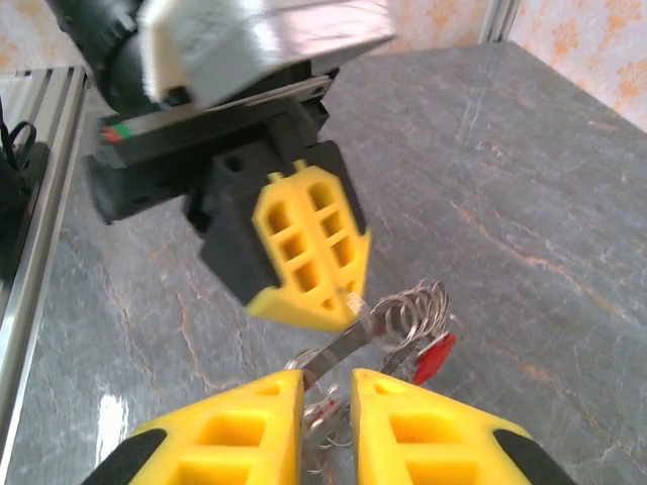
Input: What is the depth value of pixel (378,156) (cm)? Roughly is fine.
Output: 47 centimetres
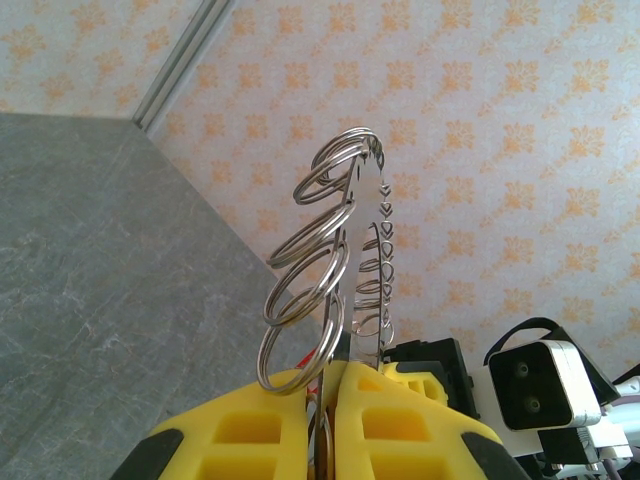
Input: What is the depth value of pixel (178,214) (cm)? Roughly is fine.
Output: 68 centimetres
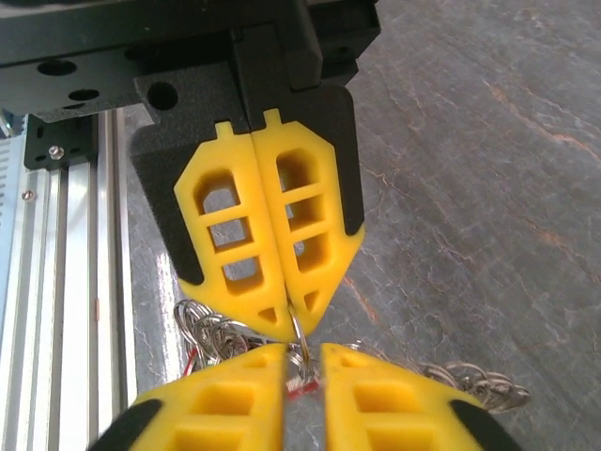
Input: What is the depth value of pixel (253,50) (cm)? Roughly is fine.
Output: 8 centimetres
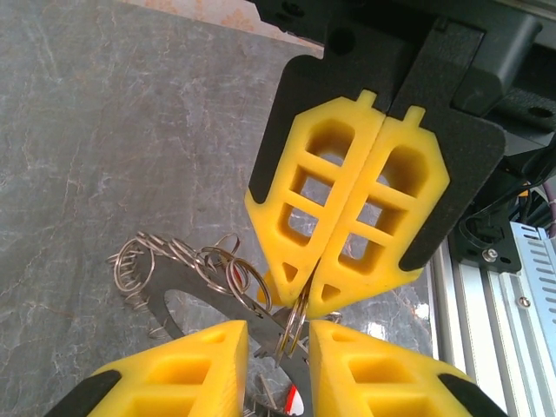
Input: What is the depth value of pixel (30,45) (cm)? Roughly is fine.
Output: 45 centimetres
